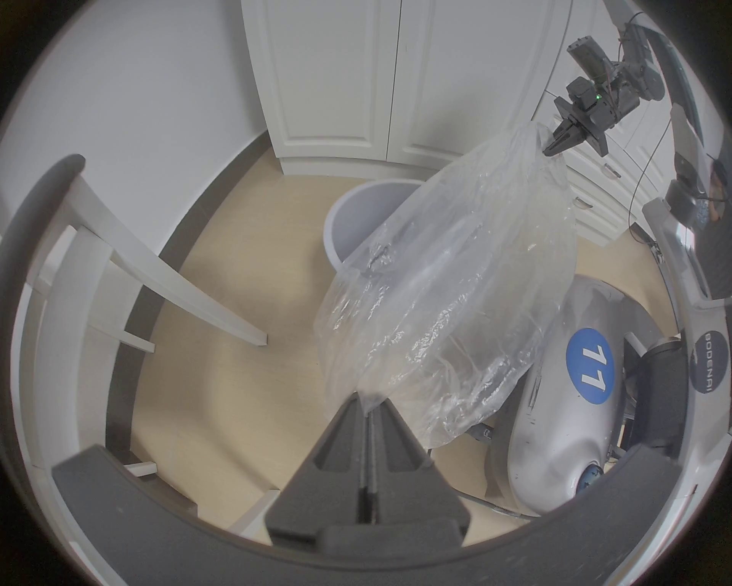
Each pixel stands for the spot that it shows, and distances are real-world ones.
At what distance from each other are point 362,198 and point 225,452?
563 mm

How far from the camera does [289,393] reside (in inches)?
13.98

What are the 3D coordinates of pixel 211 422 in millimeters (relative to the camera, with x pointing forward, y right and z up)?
(309, -339, -282)

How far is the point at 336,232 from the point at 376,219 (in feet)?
0.359

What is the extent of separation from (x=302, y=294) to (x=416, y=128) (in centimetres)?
56.5

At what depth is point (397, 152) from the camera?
21.07 inches

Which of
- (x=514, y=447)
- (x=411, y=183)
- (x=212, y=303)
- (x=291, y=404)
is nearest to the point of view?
(x=514, y=447)

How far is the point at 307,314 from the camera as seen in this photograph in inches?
16.95

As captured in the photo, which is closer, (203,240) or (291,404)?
(291,404)

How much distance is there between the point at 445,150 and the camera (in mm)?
501

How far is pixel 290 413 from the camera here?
0.337 meters

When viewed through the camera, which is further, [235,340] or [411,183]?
[235,340]

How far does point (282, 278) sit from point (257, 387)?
0.855ft

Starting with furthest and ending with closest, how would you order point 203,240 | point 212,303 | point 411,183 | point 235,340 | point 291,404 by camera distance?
point 203,240 → point 235,340 → point 291,404 → point 411,183 → point 212,303

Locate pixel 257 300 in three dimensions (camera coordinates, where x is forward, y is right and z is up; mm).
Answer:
(442, -263, -17)

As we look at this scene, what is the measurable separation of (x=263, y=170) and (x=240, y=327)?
2.409 ft

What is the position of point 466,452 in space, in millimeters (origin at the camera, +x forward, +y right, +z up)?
(310, 208, -329)

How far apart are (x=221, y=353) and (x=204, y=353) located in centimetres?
5.3

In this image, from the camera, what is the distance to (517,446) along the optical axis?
0.142 m

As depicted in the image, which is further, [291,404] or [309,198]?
[309,198]

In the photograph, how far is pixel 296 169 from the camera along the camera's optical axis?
0.646 metres

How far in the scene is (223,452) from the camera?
28.4cm

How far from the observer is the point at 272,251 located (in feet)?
1.661
